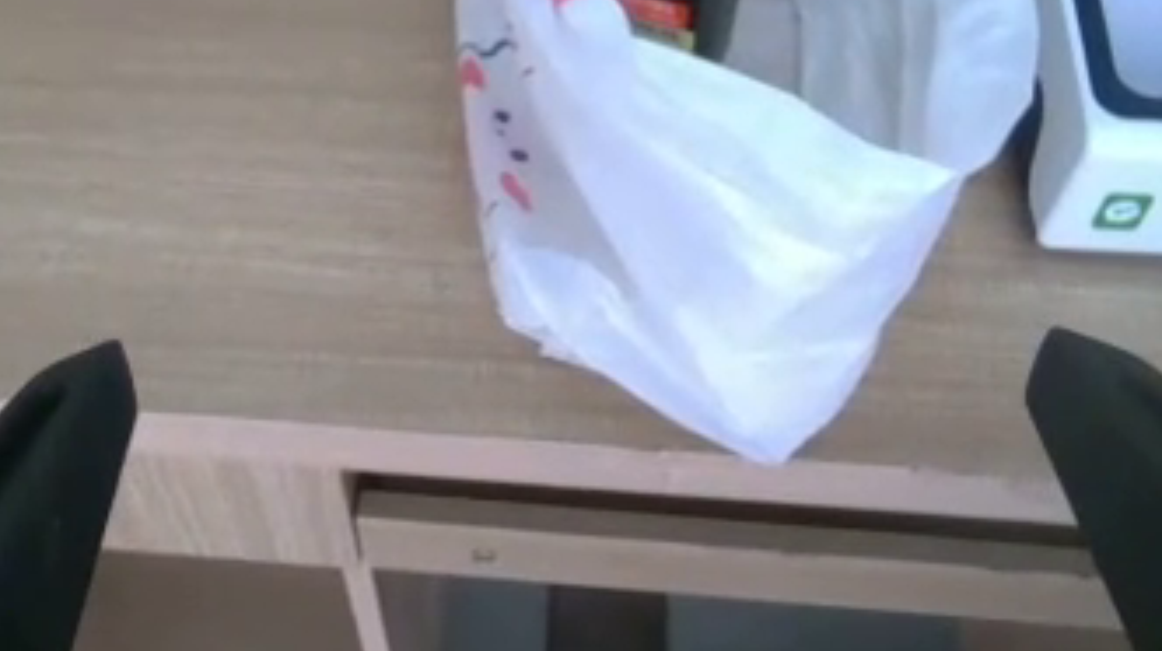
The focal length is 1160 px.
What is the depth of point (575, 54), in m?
0.319
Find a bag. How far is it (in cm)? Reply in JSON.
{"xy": [750, 127], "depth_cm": 28.6}
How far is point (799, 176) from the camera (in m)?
0.285
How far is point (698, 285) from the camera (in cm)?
31.6
